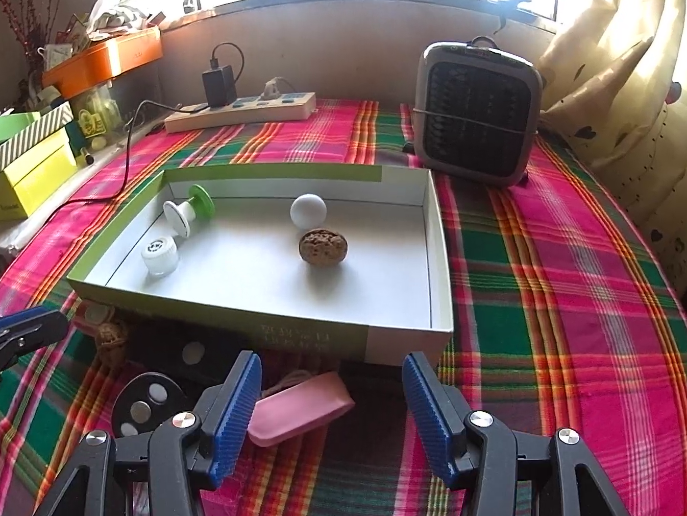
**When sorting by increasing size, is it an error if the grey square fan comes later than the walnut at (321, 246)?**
No

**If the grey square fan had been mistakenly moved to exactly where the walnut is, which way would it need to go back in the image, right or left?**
Right

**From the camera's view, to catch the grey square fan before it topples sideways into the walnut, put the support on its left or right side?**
Left

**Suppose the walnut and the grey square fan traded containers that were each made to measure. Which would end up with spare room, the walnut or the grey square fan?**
The walnut

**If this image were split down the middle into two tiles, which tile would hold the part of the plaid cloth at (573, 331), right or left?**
Right

